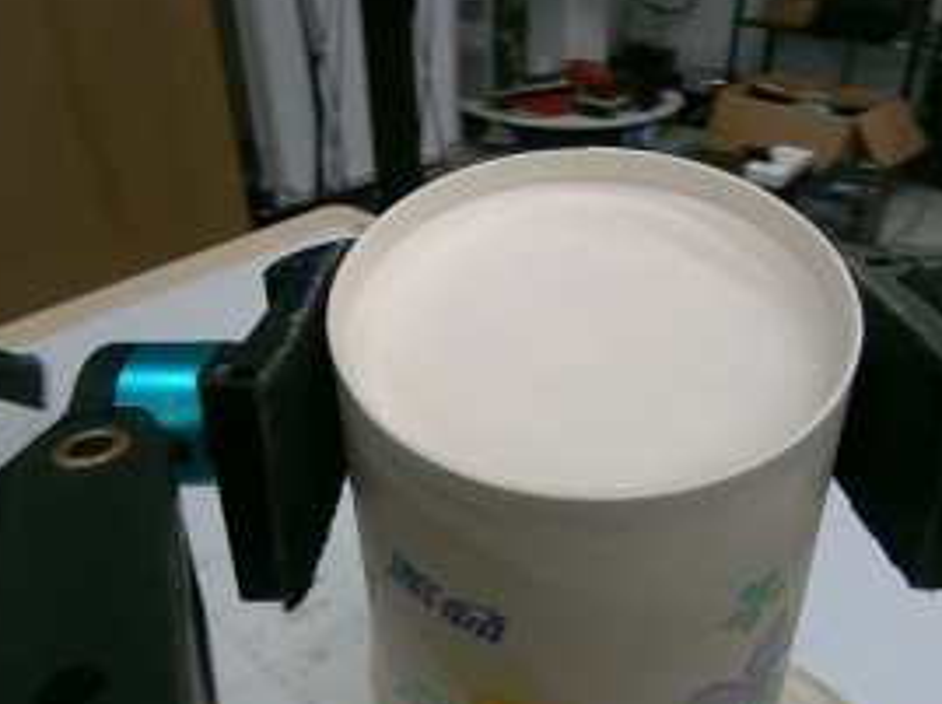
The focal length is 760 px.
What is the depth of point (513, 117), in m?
3.05
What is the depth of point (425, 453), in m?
0.07
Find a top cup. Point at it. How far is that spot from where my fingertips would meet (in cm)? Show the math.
Where the fingertips would meet: pixel (578, 379), depth ~ 11.2 cm
Top cup: pixel (600, 443), depth ~ 7.4 cm
Forward = object depth - fingertip depth = 7.4 - 11.2 = -3.8 cm
Right of the fingertips ~ -0.1 cm
Down from the fingertips ~ 0.4 cm
Distance = sqrt(forward**2 + right**2 + down**2) = sqrt((-3.8)**2 + (-0.1)**2 + 0.4**2) = 3.8 cm
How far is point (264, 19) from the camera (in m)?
2.00
